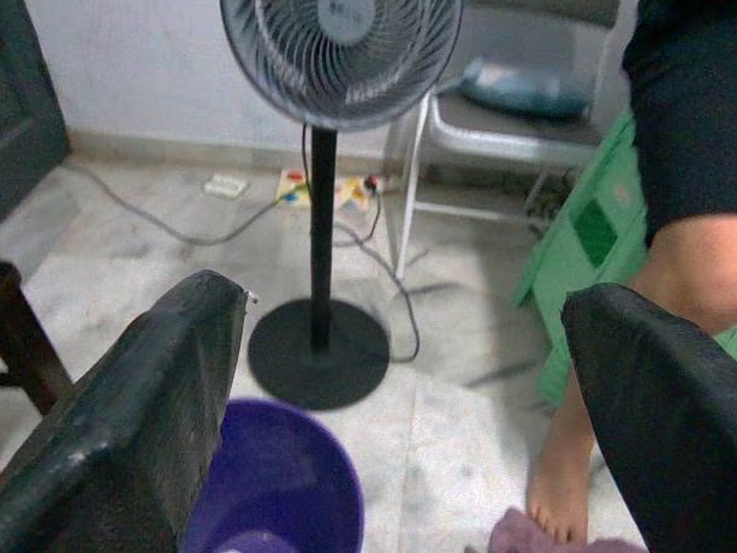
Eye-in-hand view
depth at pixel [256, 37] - 52 centimeters
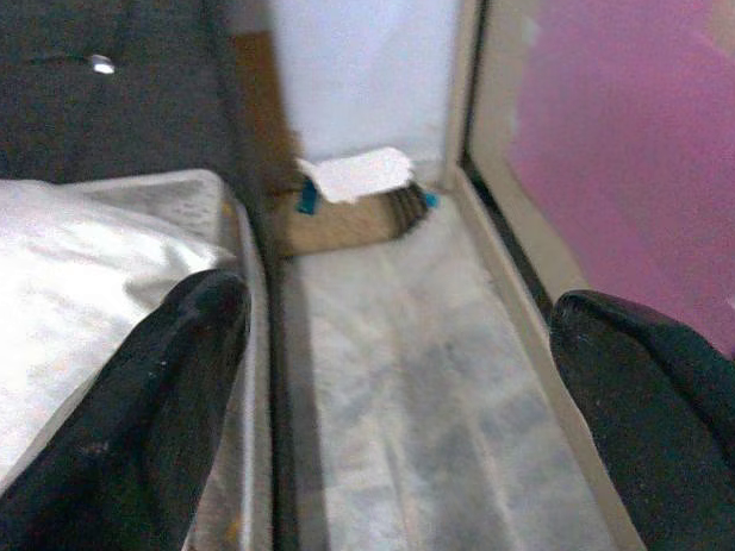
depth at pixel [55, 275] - 40 centimeters
